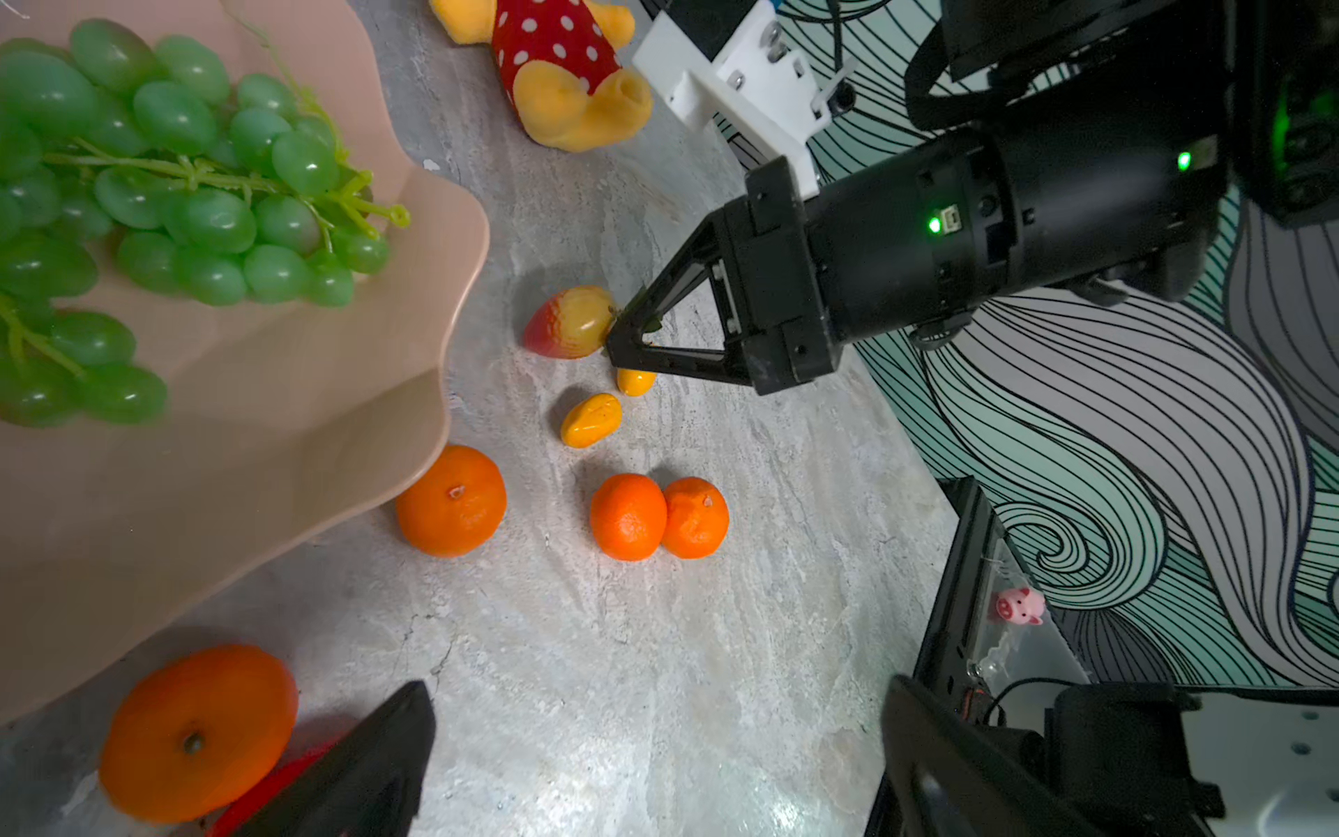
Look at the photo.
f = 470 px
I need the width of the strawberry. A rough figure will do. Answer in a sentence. To fit around the strawberry, the fingers should spread 4 cm.
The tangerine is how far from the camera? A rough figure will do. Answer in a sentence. From the viewpoint of this photo, the tangerine is 13 cm away.
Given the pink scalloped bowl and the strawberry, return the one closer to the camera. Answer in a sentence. When the pink scalloped bowl and the strawberry are compared by distance to the camera, the closer is the pink scalloped bowl.
